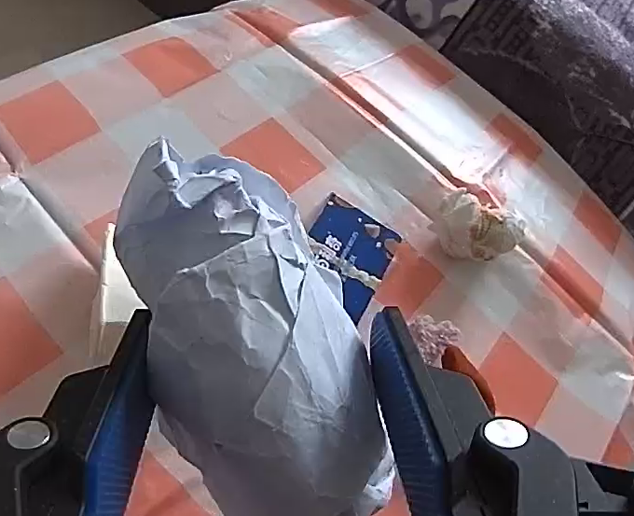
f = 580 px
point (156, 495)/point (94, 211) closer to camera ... point (156, 495)
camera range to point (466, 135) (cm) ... 48
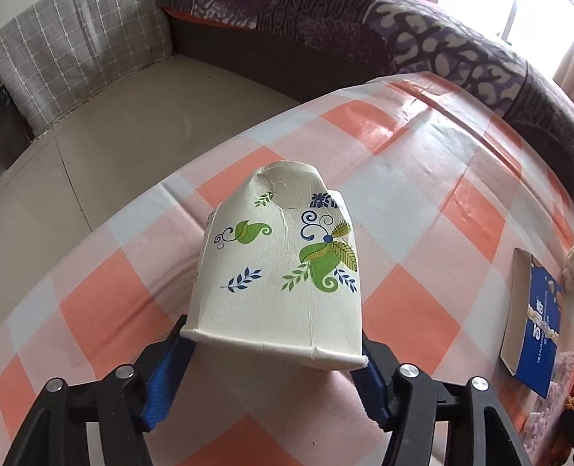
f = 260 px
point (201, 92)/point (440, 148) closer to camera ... point (440, 148)
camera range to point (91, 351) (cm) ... 10
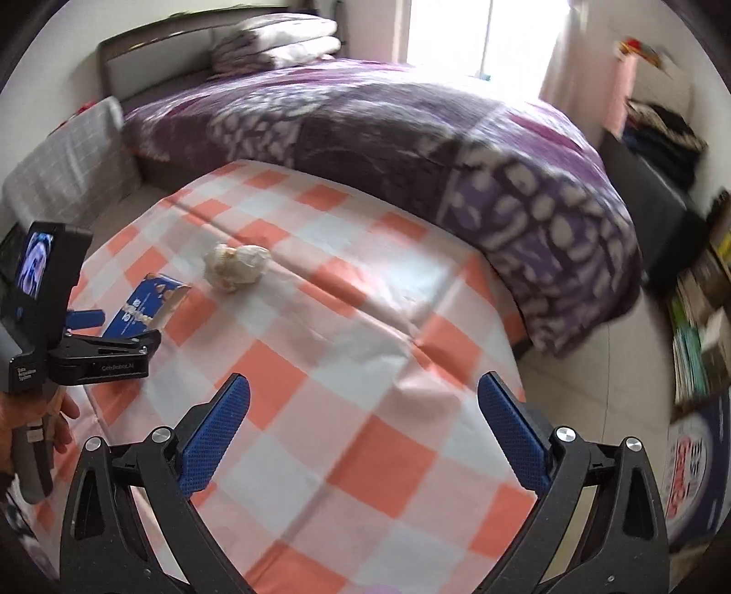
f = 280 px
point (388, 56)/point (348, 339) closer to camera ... point (348, 339)
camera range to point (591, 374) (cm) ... 48
